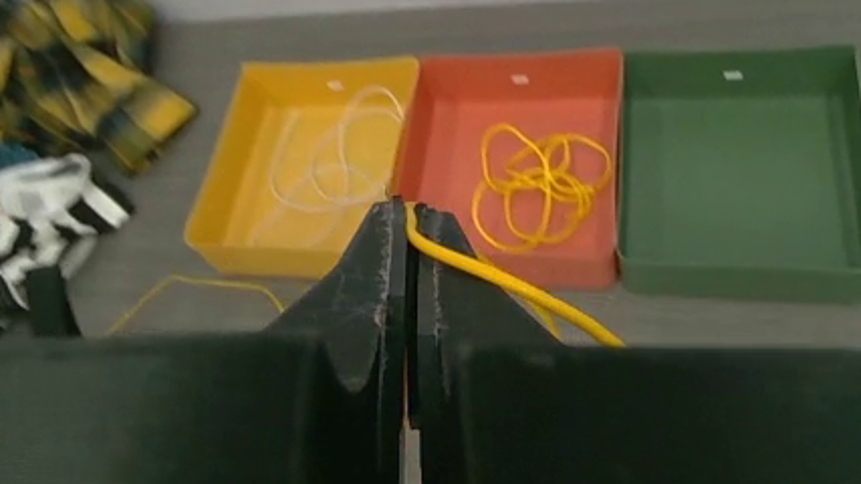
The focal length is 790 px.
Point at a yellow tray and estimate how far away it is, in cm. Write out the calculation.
Location: (279, 138)
Edge pixels: (261, 275), (338, 63)
Span in the image = √((338 - 261)² + (275 - 63)²) = 226 px
Actual span ≈ 21.3 cm
Distance = focal length × actual span / span in the image = 790 × 21.3 / 226 = 74.5 cm
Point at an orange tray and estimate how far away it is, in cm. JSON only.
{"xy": [565, 91], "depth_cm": 73.2}
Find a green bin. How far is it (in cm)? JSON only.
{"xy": [749, 196], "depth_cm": 64.3}
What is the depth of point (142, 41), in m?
0.898
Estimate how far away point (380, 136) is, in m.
0.771
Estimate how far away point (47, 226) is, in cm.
75.4
